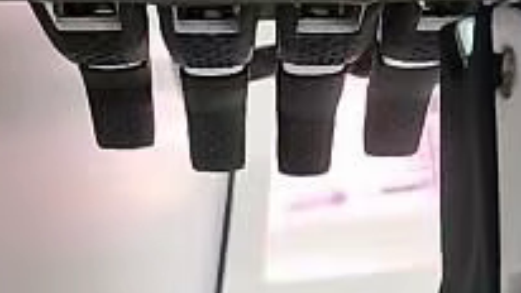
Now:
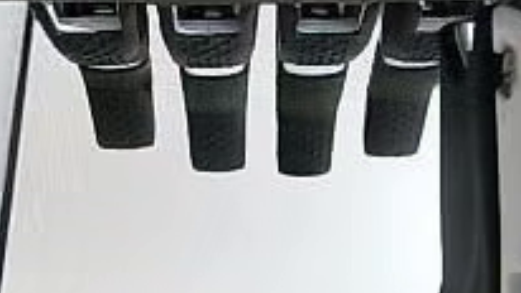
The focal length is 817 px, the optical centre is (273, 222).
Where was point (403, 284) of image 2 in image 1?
out of view
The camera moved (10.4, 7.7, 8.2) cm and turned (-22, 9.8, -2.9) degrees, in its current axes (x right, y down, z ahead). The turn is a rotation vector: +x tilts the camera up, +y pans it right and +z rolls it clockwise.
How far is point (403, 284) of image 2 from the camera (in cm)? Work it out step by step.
Match in image 1: out of view, so can't triangulate
Estimated depth ~ 176.0 cm
